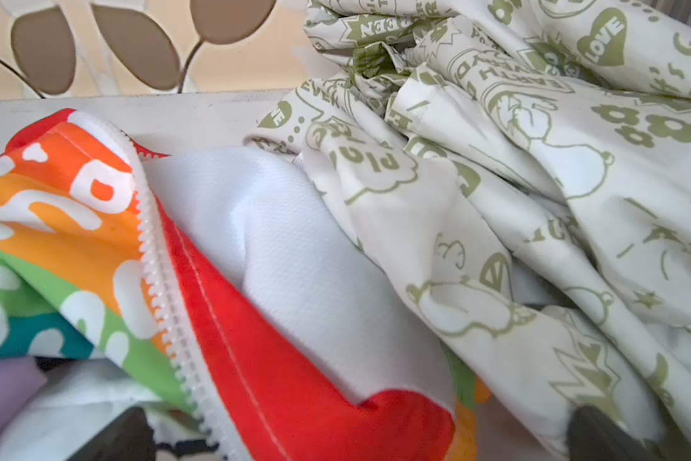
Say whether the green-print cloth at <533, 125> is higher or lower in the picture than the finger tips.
Higher

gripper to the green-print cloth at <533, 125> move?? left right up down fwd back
Right 6.8 cm, up 3.6 cm and forward 9.0 cm

